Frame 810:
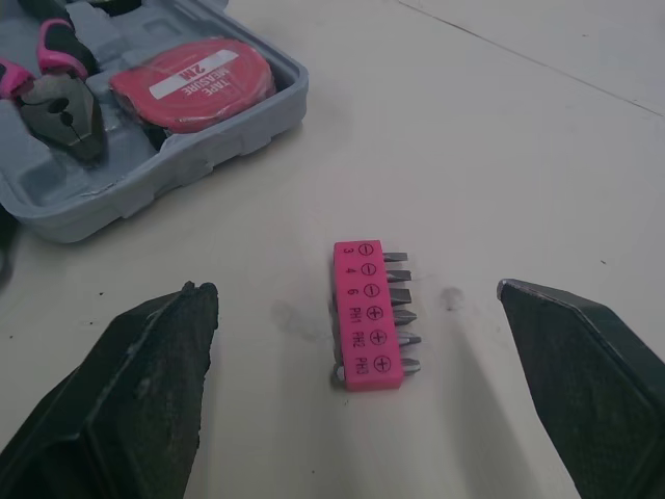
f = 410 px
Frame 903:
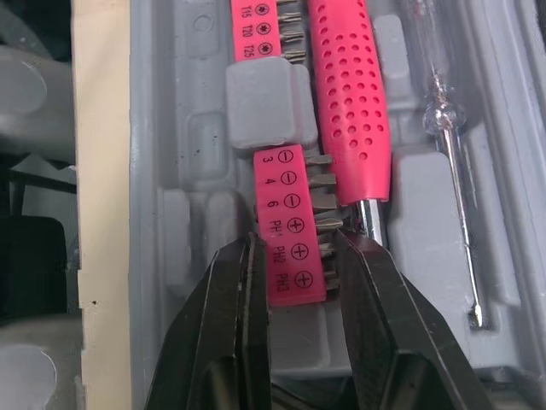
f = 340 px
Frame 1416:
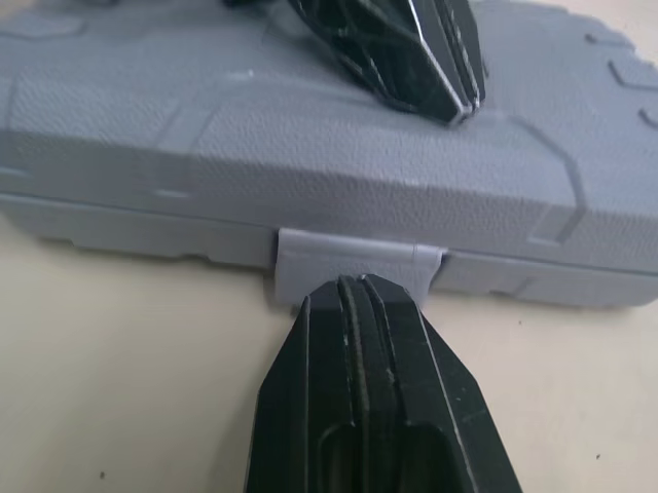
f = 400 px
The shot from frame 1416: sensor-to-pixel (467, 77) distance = 3.4 inches
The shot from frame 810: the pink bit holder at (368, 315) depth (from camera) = 4.7 inches
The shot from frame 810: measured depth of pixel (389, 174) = 6.4 inches
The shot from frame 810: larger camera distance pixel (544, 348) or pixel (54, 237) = Pixel (54, 237)
